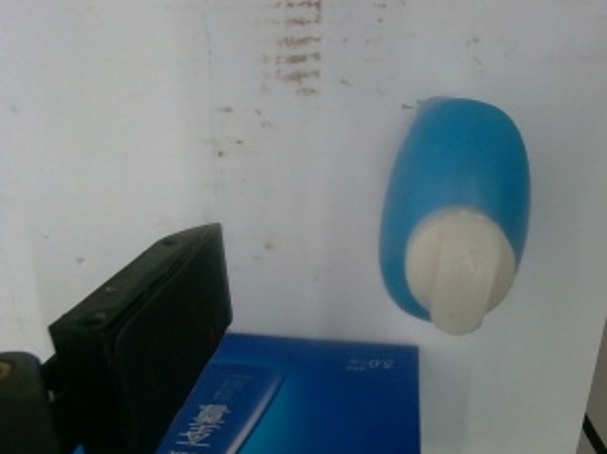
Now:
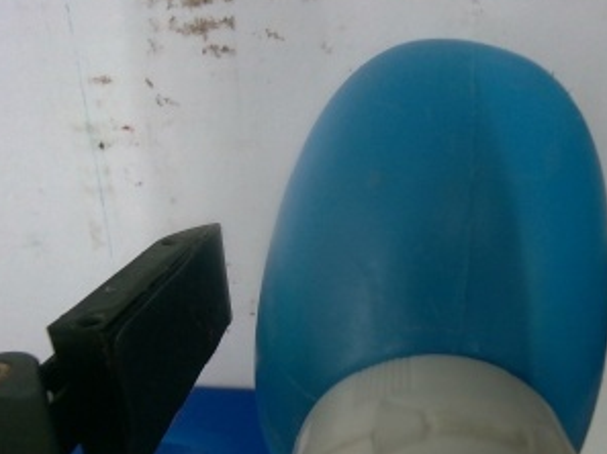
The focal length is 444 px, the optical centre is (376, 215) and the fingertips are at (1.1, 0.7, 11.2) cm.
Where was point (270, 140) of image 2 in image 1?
[338, 152]
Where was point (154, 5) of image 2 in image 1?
[267, 61]
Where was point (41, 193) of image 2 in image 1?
[173, 186]
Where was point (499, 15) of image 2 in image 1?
[495, 73]
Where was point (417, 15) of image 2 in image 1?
[442, 72]
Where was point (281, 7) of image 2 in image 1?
[351, 64]
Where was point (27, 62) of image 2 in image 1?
[177, 97]
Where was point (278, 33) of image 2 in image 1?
[349, 81]
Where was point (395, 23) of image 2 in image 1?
[427, 77]
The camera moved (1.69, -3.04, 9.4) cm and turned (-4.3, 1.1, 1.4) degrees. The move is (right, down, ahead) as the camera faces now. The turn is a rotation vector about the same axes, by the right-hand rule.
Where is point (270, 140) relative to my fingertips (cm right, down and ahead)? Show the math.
Match in image 1: (338, 152)
Lens distortion: small
Corrected for the turn = (338, 152) rotated by (4.3, -1.1, -1.4) degrees = (327, 118)
Shift in x = 327 - 270 = 57 px
Pixels from centre = 327 - 376 = -49 px
Depth = (focal length × move right - pixels from centre × move ahead) / shift = (444 × 1.69 - (-49) × 9.4) / 57 = (750.36 - (-460.6)) / 57 = 1210.96 / 57 = 21.2 cm
Right of the camera = (x - centre x) × depth / focal length = (270 - 376) × 21.2 / 444 = -5.1 cm
Down from the camera = (y - centre y) × depth / focal length = (140 - 215) × 21.2 / 444 = -3.6 cm
Offset = (right, down, depth) - fingertips = (-5.1, -3.6, 21.2) - (1.1, 0.7, 11.2) = (-6.2, -4.3, 10.0) cm
Between the fingers? no
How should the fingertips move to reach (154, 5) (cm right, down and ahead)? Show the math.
Match in image 1: (267, 61)
Lens distortion: small
Corrected for the turn = (267, 61) rotated by (4.3, -1.1, -1.4) degrees = (250, 25)
Shift in x = 250 - 154 = 96 px
Pixels from centre = 250 - 376 = -126 px
Depth = (focal length × move right - pixels from centre × move ahead) / shift = (444 × 1.69 - (-126) × 9.4) / 96 = (750.36 - (-1184.4)) / 96 = 1934.76 / 96 = 20.2 cm
Right of the camera ≈ -10.3 cm
Down from the camera ≈ -9.6 cm
Offset = (right, down, depth) - fingertips = (-10.3, -9.6, 20.2) - (1.1, 0.7, 11.2) = (-11.4, -10.3, 9.0) cm
Between the fingers? no
